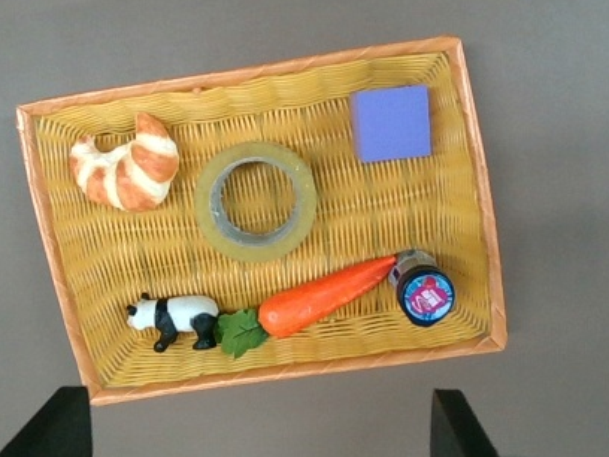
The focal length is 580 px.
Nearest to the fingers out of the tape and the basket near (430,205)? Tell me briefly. Looks like the tape.
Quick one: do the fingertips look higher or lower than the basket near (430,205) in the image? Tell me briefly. The fingertips are lower in the image.
